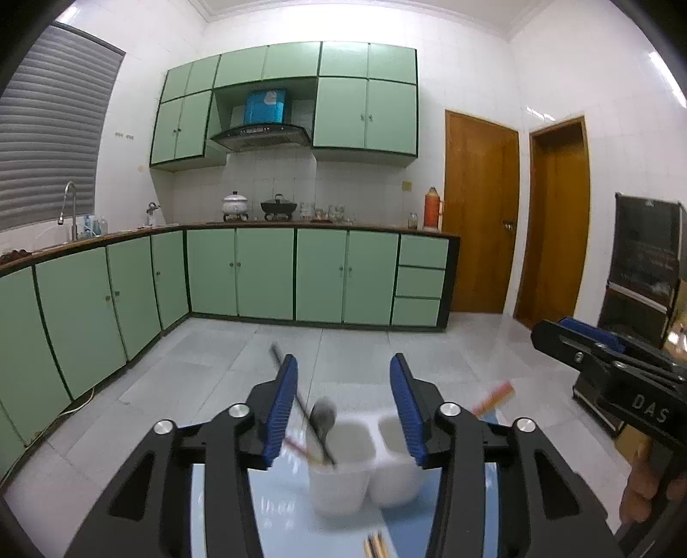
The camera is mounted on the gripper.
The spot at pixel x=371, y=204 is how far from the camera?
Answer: 2.24 metres
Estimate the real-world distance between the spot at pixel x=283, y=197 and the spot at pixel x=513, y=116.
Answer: 2.60 metres
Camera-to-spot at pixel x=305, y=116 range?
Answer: 2.00 metres
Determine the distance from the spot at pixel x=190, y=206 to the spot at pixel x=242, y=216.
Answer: 0.78 metres
